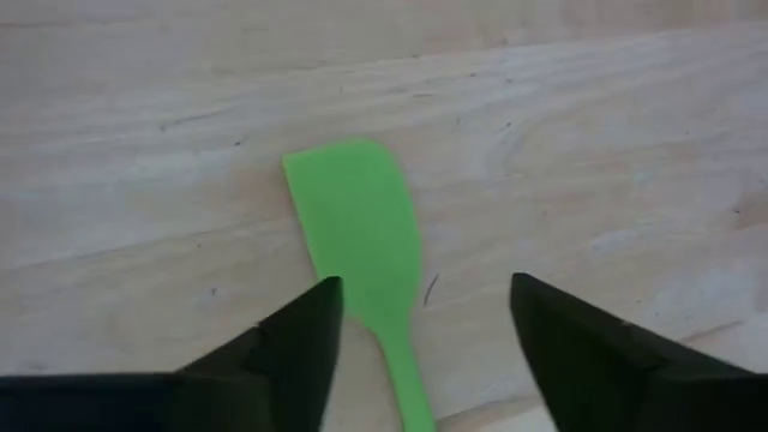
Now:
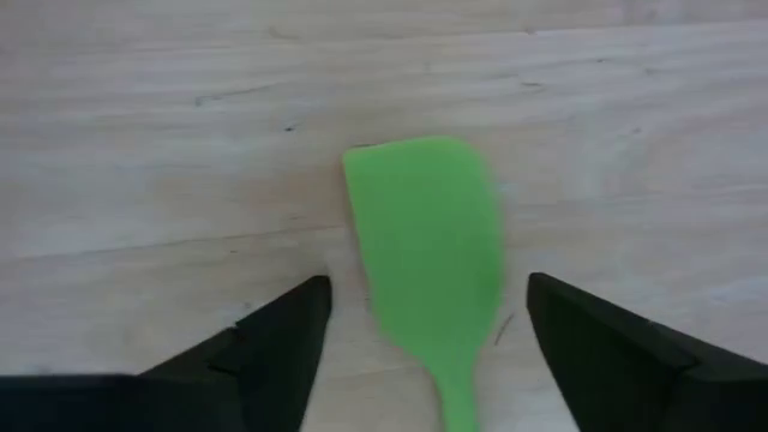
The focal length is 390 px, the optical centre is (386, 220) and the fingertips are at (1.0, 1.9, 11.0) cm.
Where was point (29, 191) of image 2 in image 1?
[29, 204]
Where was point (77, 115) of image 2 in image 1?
[65, 143]
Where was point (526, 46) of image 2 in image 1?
[415, 67]
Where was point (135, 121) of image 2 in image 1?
[112, 145]
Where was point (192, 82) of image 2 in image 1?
[155, 113]
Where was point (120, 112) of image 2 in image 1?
[100, 139]
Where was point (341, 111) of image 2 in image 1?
[275, 127]
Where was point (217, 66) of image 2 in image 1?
[175, 101]
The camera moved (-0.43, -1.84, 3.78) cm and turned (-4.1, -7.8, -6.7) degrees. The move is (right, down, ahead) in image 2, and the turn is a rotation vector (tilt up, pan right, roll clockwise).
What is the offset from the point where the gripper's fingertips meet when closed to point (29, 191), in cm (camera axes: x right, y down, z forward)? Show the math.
Match in image 1: (29, 204)
Lens distortion: small
Corrected for the turn = (29, 204) rotated by (4.1, 7.8, 6.7) degrees = (119, 144)
Parallax in x = 119 - 29 = 90 px
Pixels from centre = 119 - 386 = -267 px
Depth = (focal length * move right - pixels from centre * move ahead) / parallax = (390 * (-0.43) - (-267) * 3.78) / 90 = (-167.7 - (-1009.26)) / 90 = 841.56 / 90 = 9.4 cm
Right of the camera = (x - centre x) * depth / focal length = (29 - 386) * 9.4 / 390 = -8.6 cm
Down from the camera = (y - centre y) * depth / focal length = (191 - 220) * 9.4 / 390 = -0.7 cm
Offset = (right, down, depth) - fingertips = (-8.6, -0.7, 9.4) - (1.0, 1.9, 11.0) = (-9.6, -2.6, -1.6) cm
Would the fingertips close on that exact spot? no
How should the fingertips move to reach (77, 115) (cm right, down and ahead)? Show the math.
Match in image 1: (65, 143)
Lens distortion: small
Corrected for the turn = (65, 143) rotated by (4.1, 7.8, 6.7) degrees = (152, 91)
Parallax in x = 152 - 77 = 75 px
Pixels from centre = 152 - 386 = -234 px
Depth = (focal length * move right - pixels from centre * move ahead) / parallax = (390 * (-0.43) - (-234) * 3.78) / 75 = (-167.7 - (-884.52)) / 75 = 716.82 / 75 = 9.6 cm
Right of the camera = (x - centre x) * depth / focal length = (77 - 386) * 9.6 / 390 = -7.6 cm
Down from the camera = (y - centre y) * depth / focal length = (115 - 220) * 9.6 / 390 = -2.6 cm
Offset = (right, down, depth) - fingertips = (-7.6, -2.6, 9.6) - (1.0, 1.9, 11.0) = (-8.6, -4.5, -1.4) cm
Would the fingertips close on that exact spot? no
